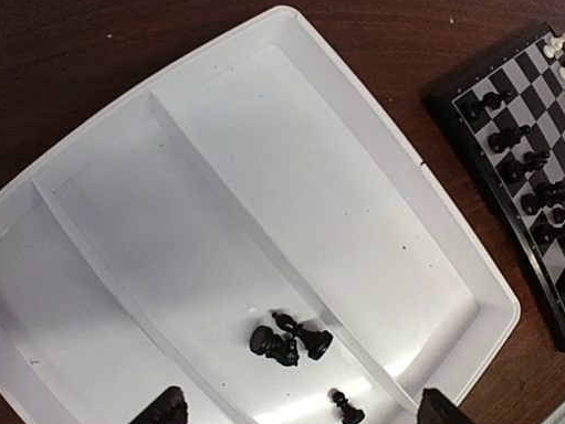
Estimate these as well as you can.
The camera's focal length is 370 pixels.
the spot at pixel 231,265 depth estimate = 21.5 centimetres.
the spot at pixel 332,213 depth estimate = 23.7 centimetres.
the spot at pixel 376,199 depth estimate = 24.7 centimetres.
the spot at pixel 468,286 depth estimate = 25.5 centimetres.
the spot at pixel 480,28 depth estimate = 32.3 centimetres.
